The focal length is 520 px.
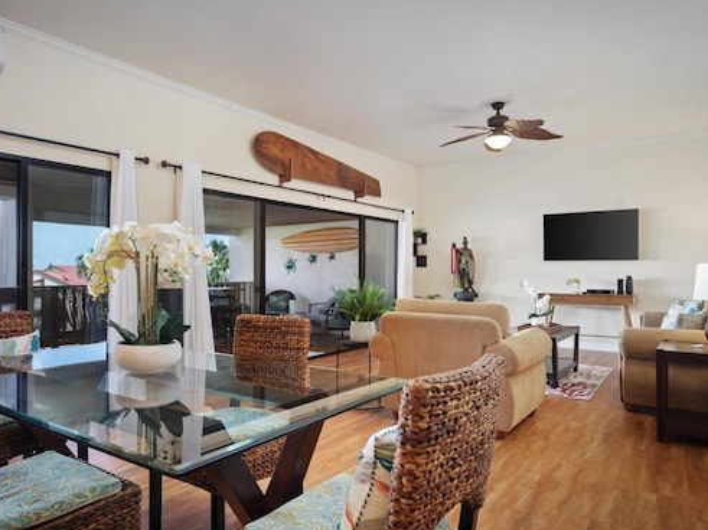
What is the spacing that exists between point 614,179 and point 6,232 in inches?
261

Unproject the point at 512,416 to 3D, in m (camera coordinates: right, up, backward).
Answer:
(0.98, -0.95, -3.23)

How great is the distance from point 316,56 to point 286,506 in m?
3.44

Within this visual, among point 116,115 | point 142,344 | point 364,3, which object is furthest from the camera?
point 116,115

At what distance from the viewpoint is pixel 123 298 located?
12.3 ft

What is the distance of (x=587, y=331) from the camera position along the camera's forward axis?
6892 millimetres

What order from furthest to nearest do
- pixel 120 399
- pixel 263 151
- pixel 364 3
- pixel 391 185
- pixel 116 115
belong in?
1. pixel 391 185
2. pixel 263 151
3. pixel 116 115
4. pixel 364 3
5. pixel 120 399

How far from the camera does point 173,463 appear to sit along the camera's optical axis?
3.44 ft

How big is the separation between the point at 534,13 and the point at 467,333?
205 centimetres

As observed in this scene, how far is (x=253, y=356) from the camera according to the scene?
7.87 ft

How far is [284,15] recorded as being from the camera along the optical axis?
3305mm

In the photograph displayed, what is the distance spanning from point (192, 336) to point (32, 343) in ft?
5.86

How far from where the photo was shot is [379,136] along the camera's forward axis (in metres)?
6.19

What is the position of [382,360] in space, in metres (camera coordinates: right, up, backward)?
(0.20, -0.66, -3.57)

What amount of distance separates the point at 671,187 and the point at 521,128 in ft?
8.84

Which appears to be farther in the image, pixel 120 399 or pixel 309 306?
pixel 309 306

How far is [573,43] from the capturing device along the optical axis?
12.4 feet

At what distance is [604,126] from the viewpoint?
19.4 feet

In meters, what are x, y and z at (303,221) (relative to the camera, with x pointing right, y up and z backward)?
(-0.60, 0.52, -6.11)

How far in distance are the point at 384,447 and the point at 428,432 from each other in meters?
0.14

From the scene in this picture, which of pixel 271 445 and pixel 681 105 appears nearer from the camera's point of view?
pixel 271 445

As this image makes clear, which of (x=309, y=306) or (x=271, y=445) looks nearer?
(x=271, y=445)

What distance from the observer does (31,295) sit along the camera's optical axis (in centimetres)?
349
